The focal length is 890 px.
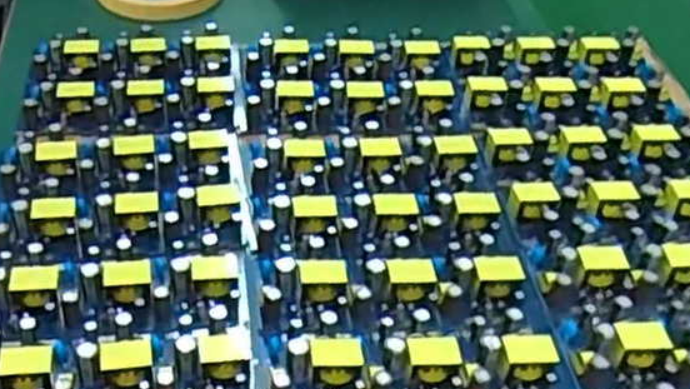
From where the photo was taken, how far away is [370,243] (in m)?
0.45

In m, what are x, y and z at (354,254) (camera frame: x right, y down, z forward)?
(0.004, 0.030, 0.443)

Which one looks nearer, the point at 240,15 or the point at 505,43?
the point at 505,43

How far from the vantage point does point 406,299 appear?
1.377 ft

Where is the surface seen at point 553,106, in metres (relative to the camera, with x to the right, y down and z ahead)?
(0.121, -0.051, 0.544)

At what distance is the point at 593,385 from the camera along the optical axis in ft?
1.31

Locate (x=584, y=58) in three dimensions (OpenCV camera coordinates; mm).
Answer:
(148, -85, 582)

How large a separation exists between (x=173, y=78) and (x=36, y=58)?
91mm

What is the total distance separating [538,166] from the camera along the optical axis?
0.50m

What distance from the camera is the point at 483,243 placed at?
1.460 ft

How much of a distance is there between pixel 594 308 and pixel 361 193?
12.5cm

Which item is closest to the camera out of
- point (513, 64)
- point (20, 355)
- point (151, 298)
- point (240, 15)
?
point (20, 355)

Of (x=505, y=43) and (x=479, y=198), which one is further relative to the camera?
(x=505, y=43)

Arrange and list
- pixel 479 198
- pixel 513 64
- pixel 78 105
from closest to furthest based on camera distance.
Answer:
pixel 479 198, pixel 78 105, pixel 513 64

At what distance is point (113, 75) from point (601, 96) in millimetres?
296

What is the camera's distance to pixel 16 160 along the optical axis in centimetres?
46.3

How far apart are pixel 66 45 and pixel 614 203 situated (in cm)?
33.4

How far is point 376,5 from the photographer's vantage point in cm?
68.7

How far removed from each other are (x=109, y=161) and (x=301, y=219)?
11.5 cm

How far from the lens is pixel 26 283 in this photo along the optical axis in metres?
0.40

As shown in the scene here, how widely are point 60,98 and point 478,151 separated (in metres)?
0.24

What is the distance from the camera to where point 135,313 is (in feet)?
1.33

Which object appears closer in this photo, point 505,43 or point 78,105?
point 78,105
